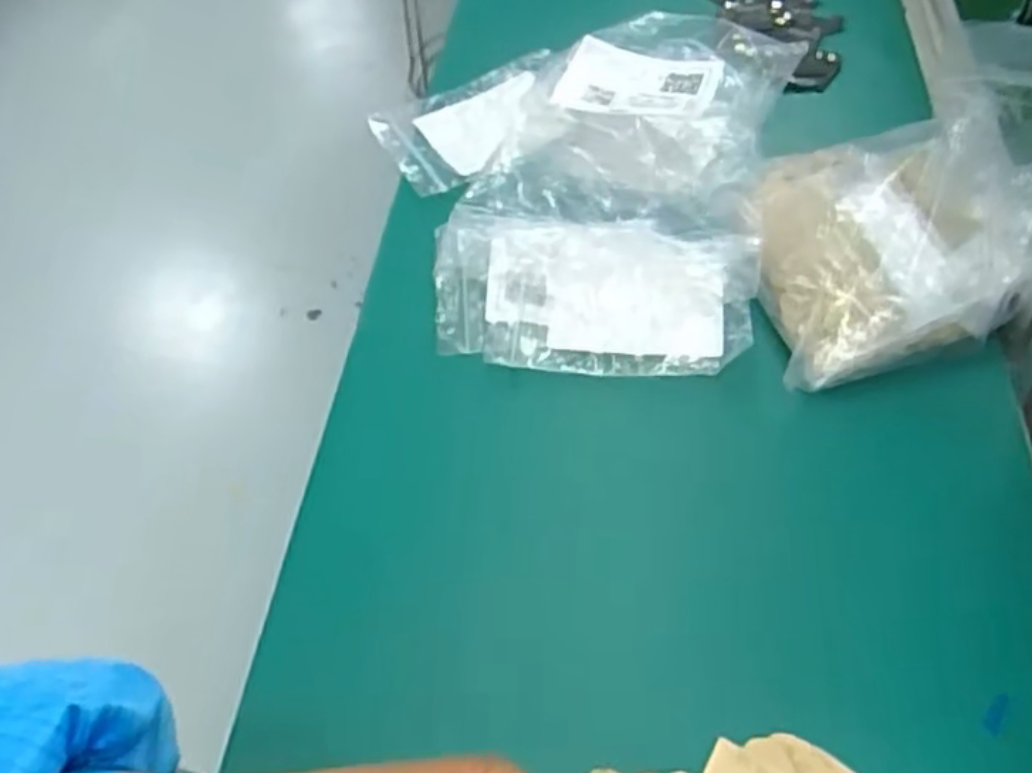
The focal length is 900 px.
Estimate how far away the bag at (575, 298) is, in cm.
41.7
